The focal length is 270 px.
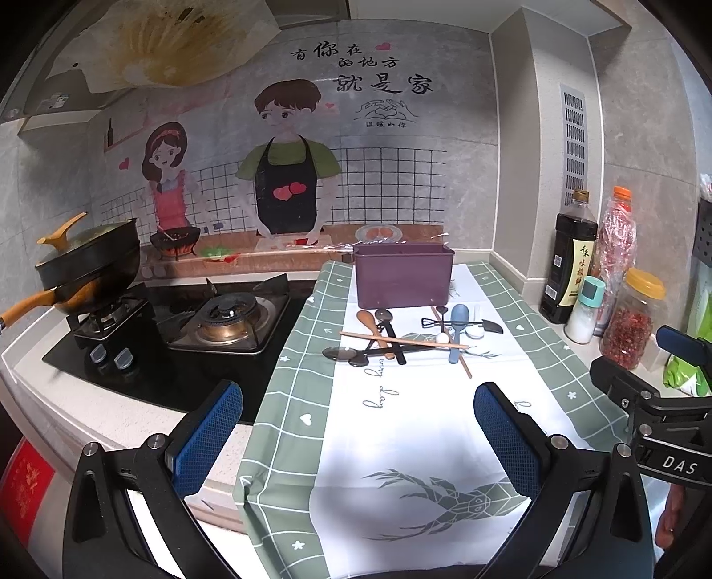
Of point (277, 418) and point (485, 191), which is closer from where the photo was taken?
point (277, 418)

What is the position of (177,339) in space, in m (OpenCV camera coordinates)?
(-0.326, 0.069, 0.416)

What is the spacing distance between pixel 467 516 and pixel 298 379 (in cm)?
25.1

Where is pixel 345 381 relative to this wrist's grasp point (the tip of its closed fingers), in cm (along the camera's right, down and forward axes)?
(-1.5, 7.0, 21.6)

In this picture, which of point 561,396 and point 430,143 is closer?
point 561,396

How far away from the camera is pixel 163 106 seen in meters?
0.492

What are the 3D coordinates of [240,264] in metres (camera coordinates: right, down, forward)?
(-0.326, -0.101, 0.709)

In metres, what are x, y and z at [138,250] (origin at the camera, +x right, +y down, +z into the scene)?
(-0.572, -0.133, 0.537)

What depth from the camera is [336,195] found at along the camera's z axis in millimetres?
632

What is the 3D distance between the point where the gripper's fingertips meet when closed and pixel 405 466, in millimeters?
169

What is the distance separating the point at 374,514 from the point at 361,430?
105 millimetres

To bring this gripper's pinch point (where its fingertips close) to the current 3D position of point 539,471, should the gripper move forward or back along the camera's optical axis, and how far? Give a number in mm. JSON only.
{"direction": "back", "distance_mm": 77}

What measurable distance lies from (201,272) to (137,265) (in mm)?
209

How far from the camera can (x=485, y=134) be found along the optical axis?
535 millimetres

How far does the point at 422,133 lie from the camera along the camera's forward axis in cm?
55.0

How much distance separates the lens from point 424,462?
0.234m

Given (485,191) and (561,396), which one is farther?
(485,191)

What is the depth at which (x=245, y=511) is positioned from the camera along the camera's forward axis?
0.586ft

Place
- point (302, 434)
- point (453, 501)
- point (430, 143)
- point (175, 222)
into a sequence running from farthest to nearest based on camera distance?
point (175, 222)
point (430, 143)
point (302, 434)
point (453, 501)

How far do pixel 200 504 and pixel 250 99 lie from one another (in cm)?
79.8

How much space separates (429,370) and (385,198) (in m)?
0.440

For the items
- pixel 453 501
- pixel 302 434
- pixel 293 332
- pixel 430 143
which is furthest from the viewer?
pixel 430 143

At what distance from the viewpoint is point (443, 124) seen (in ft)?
1.753

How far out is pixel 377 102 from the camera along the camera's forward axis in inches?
20.43

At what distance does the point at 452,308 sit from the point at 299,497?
42.6 centimetres

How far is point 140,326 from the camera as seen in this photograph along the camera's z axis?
0.465 metres

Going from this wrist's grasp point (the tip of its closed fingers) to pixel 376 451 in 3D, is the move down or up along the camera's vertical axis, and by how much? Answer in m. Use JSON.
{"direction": "down", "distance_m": 0.121}
